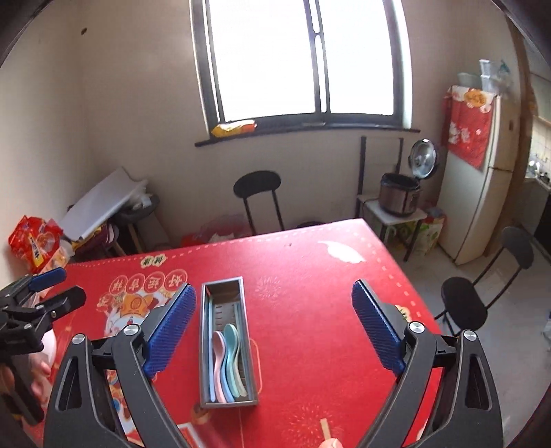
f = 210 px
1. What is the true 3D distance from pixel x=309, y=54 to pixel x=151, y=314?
150.3 cm.
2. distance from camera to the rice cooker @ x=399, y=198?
109.2 cm.
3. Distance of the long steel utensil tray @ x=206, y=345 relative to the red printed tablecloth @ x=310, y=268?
31.3 cm.
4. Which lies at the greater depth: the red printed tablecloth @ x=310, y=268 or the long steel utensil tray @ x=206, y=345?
The red printed tablecloth.
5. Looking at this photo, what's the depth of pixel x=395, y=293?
42.2 cm.
